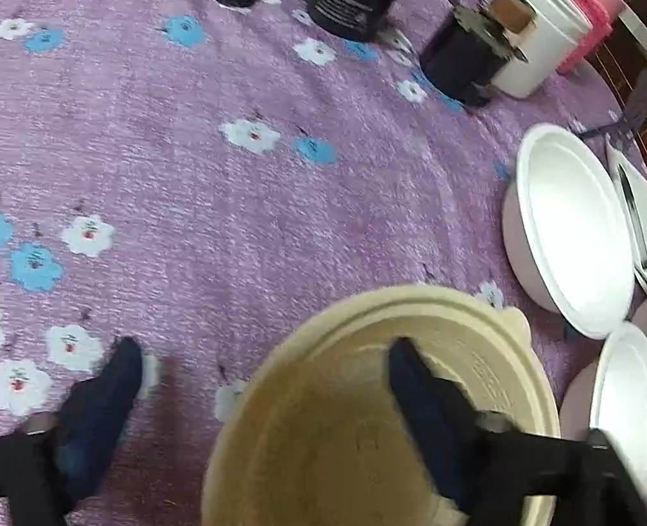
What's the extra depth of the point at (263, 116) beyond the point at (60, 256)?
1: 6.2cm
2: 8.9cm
1
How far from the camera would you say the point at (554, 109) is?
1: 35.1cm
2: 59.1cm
1
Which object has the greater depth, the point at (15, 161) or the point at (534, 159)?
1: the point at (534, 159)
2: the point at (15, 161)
1
